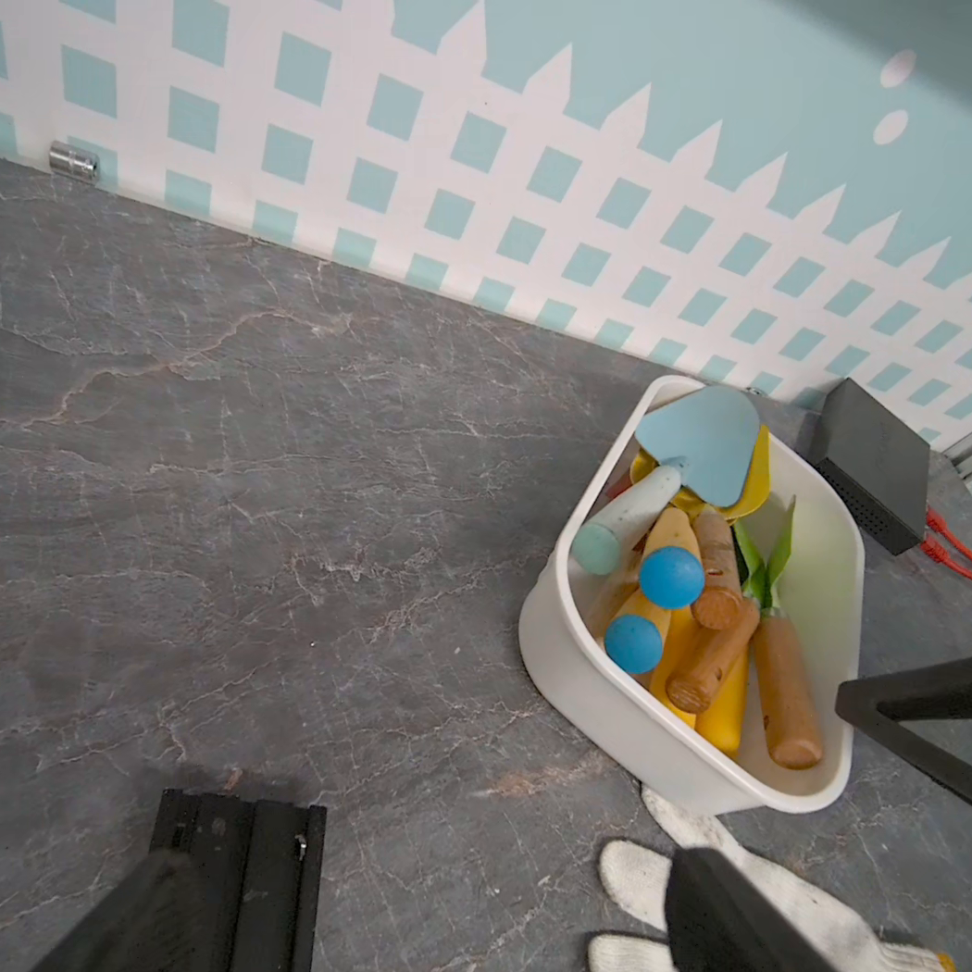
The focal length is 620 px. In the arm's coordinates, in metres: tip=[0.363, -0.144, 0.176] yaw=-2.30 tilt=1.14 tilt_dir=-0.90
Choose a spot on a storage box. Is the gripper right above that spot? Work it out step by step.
Storage box: at (547, 635)
Going straight down, the gripper lands at: (265, 965)
Error right in the picture ≈ 0.108 m
Error up in the picture ≈ 0.122 m
Picture right, in the arm's axes = (cos(yaw), sin(yaw)) = (cos(-2.30), sin(-2.30)) = (-0.666, -0.746)
Picture up, in the arm's axes = (-sin(yaw), cos(yaw)) = (0.746, -0.666)
Move = error right * picture right + error up * picture up = 0.108 * (-0.666, -0.746) + 0.122 * (0.746, -0.666) = (0.019, -0.162) m
New position = tip + move = (0.363, -0.144) + (0.019, -0.162) = (0.382, -0.306) m
Length of the move = sqrt(0.019^2 + (-0.162)^2) = 0.163 m
Lined up (within 0.02 m)? 0.163 >= 0.02, so no
